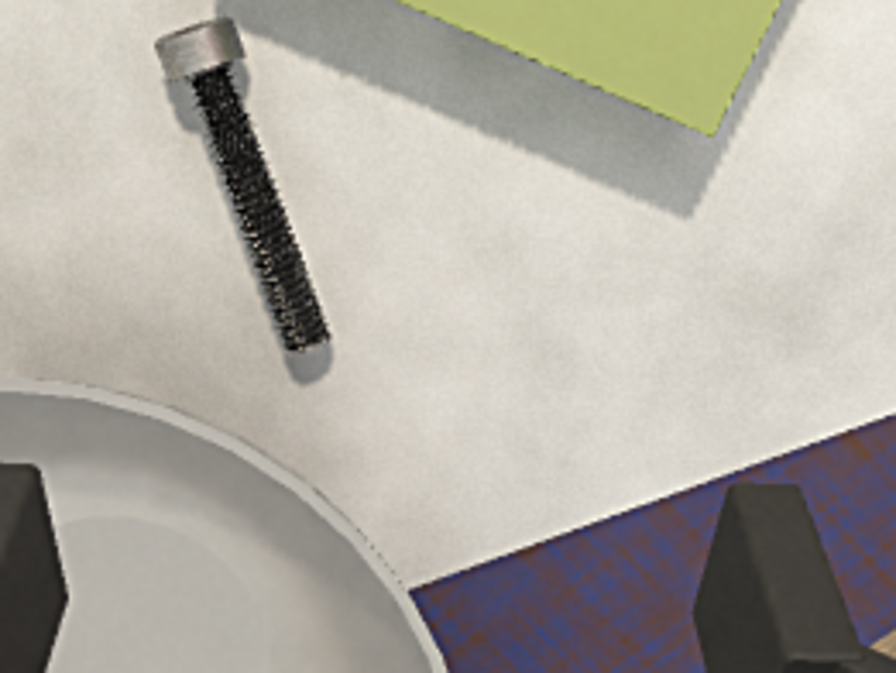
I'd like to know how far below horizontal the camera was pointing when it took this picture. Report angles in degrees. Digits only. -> 72
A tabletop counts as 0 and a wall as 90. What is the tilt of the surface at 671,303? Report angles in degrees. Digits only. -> 0
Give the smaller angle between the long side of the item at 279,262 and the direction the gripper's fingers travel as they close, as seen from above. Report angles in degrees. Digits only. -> 70
